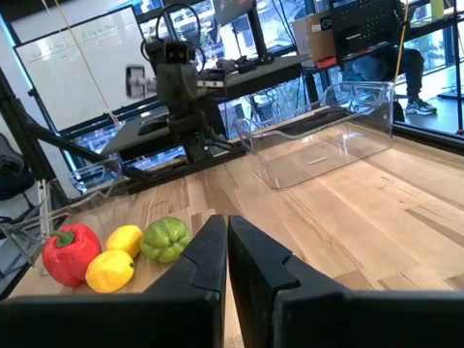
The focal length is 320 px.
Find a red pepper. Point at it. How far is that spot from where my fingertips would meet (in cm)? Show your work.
Where the fingertips would meet: at (231, 229), depth ≈ 10.9 cm
Red pepper: at (72, 250), depth ≈ 43.4 cm
Ahead = object depth − fingertip depth = 43.4 − 10.9 = 32.5 cm
Right of the fingertips ≈ -18.9 cm
Down from the fingertips ≈ 8.5 cm
Distance = √(ahead² + right² + down²) = √(32.5² + (-18.9)² + 8.5²) = 38.5 cm
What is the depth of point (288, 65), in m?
1.08
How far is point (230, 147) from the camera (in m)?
0.79
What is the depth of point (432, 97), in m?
3.12
